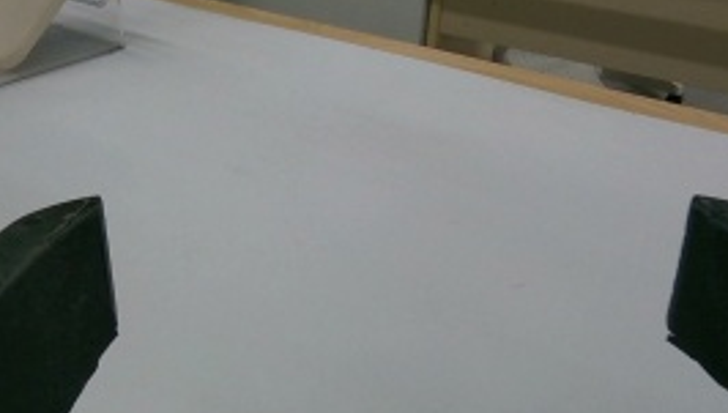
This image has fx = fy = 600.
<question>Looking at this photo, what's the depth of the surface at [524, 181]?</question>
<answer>317 mm</answer>
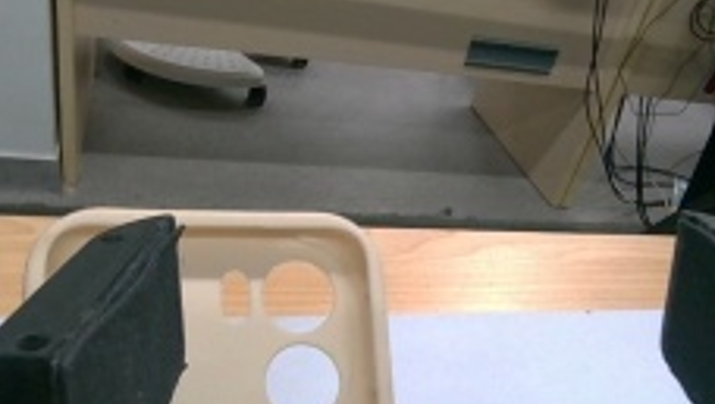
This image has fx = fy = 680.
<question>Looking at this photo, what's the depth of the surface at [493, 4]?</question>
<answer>1397 mm</answer>
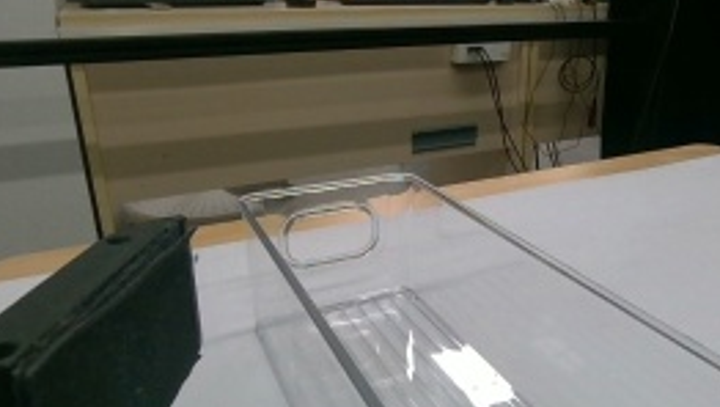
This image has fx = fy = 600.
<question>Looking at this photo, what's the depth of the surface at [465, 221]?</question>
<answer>282 mm</answer>
